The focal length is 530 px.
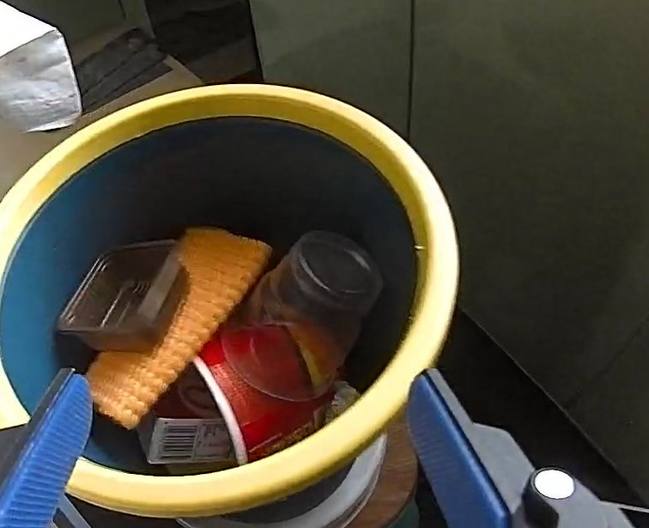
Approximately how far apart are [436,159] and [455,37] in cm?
19.4

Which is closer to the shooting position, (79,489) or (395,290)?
(79,489)

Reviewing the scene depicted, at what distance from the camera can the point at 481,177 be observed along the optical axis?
0.64 m

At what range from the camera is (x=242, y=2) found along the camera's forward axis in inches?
34.35

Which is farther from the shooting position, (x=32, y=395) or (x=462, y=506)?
(x=32, y=395)

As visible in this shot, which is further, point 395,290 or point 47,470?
point 395,290

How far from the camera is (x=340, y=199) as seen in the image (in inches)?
11.57

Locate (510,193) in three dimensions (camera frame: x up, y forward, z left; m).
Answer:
(0.082, 0.608, -0.226)

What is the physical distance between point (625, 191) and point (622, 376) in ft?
0.85

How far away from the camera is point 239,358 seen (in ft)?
0.98

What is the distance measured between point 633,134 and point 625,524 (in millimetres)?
442

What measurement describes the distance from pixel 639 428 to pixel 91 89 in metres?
1.56

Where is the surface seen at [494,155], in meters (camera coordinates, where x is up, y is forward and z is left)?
(0.125, 0.598, -0.204)

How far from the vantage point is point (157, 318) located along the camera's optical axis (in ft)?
0.89

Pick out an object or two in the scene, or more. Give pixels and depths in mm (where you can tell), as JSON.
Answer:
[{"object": "glass jar", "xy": [323, 300]}, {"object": "red paper cup", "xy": [254, 386], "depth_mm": 299}]

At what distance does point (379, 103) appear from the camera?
733mm

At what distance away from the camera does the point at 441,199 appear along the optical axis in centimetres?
23.0

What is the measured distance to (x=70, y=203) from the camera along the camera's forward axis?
10.87 inches
